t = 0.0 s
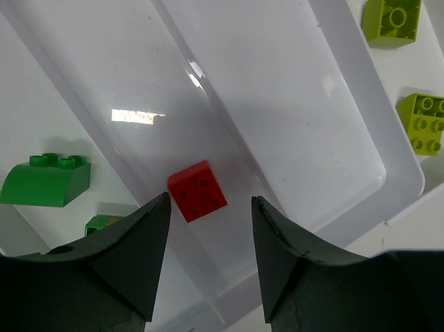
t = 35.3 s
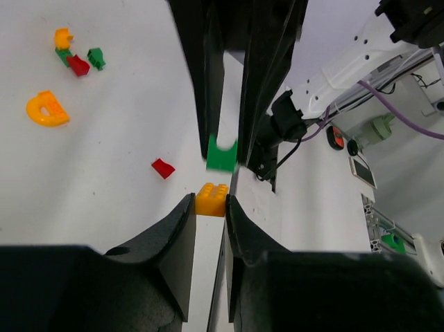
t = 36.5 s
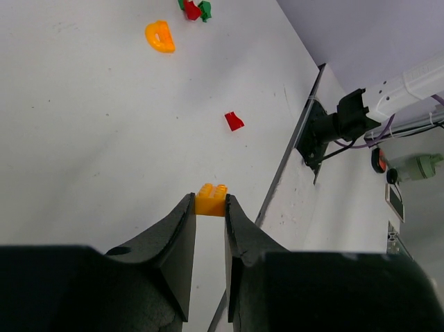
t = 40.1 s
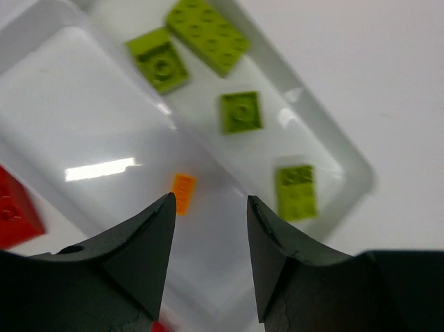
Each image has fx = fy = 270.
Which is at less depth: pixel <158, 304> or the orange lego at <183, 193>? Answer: pixel <158, 304>
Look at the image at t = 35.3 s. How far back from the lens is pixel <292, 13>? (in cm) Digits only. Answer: 13.8
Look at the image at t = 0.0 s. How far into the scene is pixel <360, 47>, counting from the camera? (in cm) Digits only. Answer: 18.1
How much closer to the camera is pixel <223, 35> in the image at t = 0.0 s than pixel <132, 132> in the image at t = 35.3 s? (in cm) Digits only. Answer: 23.8
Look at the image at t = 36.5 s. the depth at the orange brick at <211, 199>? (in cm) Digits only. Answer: 13.4
